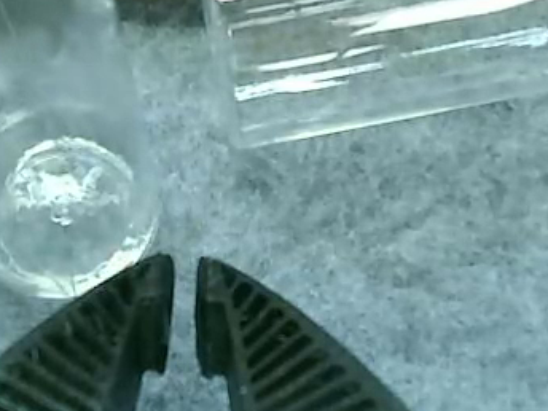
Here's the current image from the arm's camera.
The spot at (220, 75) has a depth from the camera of 166 mm.
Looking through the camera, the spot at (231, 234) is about 158 mm away.
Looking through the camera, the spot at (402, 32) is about 169 mm away.
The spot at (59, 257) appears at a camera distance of 156 mm.
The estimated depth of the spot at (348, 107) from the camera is 165 mm.
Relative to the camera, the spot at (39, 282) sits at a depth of 155 mm.
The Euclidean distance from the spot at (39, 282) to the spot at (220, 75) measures 62 mm.
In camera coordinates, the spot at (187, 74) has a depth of 166 mm.
